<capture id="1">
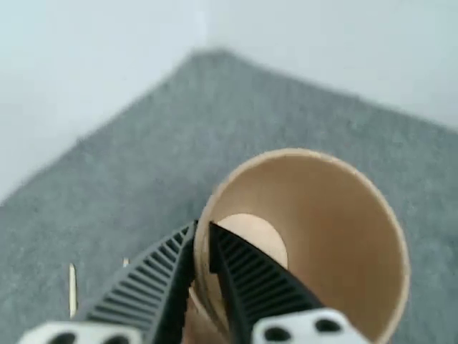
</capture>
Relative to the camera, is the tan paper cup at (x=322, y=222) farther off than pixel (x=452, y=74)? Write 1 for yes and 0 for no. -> 0
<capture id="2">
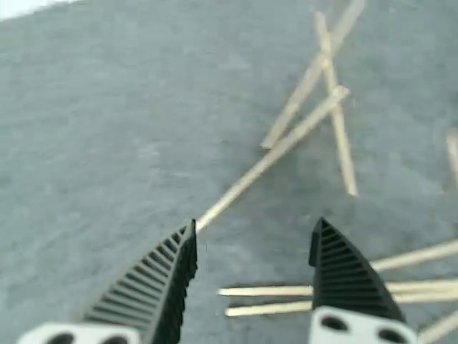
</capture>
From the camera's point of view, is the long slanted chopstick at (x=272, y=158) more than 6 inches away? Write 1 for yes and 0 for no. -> 1
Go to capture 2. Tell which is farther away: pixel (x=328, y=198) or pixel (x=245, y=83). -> pixel (x=245, y=83)
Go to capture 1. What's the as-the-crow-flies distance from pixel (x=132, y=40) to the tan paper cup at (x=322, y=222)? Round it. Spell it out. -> nineteen inches
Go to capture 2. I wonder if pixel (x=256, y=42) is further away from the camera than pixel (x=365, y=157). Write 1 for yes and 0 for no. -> 1
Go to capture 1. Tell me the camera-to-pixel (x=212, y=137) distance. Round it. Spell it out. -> eighteen inches
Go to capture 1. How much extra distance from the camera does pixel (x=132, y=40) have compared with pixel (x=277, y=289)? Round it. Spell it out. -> seventeen inches
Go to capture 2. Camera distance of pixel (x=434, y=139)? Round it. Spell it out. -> eleven inches
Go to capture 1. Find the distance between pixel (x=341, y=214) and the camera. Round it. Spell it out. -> six inches
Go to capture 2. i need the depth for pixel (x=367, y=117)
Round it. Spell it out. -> eleven inches
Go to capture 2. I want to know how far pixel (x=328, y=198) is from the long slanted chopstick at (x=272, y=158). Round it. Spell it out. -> two inches
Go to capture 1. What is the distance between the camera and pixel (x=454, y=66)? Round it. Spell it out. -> seventeen inches
